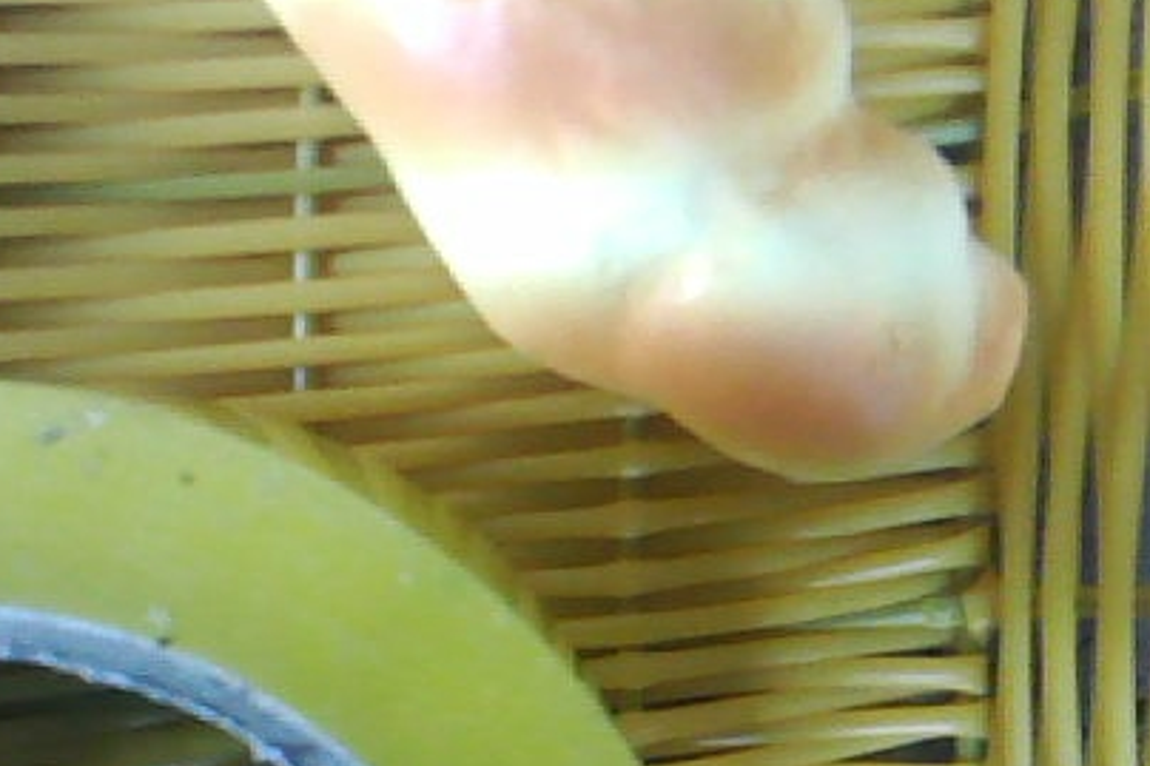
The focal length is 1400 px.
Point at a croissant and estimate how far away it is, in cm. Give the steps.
Pixel: (636, 155)
Edge pixels: (460, 280), (843, 19)
Apparent size = √((843 - 460)² + (280 - 19)²) = 463 px
True size ≈ 3.6 cm
Distance from the camera = focal length · true size / apparent size = 1400 · 3.6 / 463 = 10.9 cm
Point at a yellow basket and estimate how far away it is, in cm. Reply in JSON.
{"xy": [1097, 644], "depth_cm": 13.6}
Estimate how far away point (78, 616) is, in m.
0.091
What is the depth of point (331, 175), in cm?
13.8
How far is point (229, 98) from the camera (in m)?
0.137
